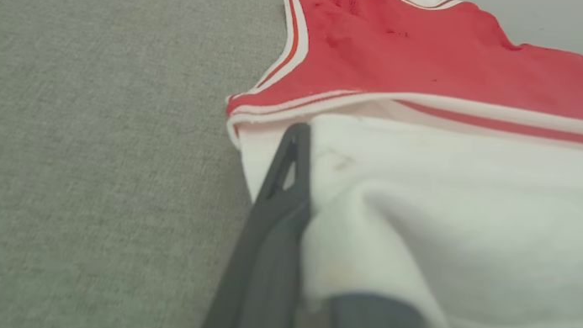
Query: how far away is point (141, 89) from the camera in this shot
Measure in inches. Leave out the unit.
Result: 8.5
Query: In this image, is point (93, 274) over 4.5 inches away from the camera?
Result: yes
Query: Based on this photo, what's the distance between point (425, 65) and point (510, 8) in inches? Leave out the unit.
Result: 12.3
Query: Is point (425, 65) nearer the camera than point (217, 265), or is it the reverse?
Result: point (217, 265)
Query: Tell me the distance from the camera to point (510, 8). Measure in inches. Leave out the unit.
Result: 19.3
Query: What is the Euclidean distance between point (141, 89) and point (93, 274) in inches? Leave out the unit.
Result: 3.8
Query: Camera distance of point (177, 181) in inches? Leave out the unit.
Result: 7.3
Query: distance from point (177, 181) to point (217, 265) in inches? Leave out the unit.
Result: 1.7
